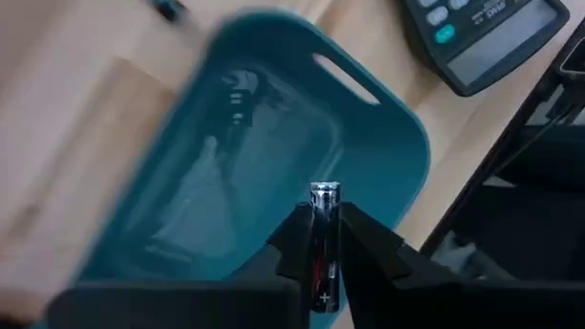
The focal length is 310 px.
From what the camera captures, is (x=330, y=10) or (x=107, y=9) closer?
(x=107, y=9)

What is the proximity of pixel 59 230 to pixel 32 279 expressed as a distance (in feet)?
0.125

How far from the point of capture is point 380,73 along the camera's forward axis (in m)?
0.248

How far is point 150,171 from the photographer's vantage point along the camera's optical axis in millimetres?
207

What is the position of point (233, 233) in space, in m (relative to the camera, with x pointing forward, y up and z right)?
(0.243, -0.054, -0.046)

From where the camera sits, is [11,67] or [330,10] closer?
[11,67]

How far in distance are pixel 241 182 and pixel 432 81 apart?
186 millimetres

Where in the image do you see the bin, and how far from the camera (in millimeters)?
[184, 162], 213 millimeters

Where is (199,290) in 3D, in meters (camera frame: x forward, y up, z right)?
(0.035, -0.014, -0.011)

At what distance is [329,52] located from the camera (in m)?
0.151

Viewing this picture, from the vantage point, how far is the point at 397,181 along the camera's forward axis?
19.4 centimetres

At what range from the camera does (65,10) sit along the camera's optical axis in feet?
0.554

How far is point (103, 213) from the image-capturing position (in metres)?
0.208

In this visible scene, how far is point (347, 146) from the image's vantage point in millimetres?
238

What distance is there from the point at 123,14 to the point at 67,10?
1.06 inches

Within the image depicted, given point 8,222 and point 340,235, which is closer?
point 340,235

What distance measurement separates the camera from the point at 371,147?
21.6 cm

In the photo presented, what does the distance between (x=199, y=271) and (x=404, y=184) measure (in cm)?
16.6
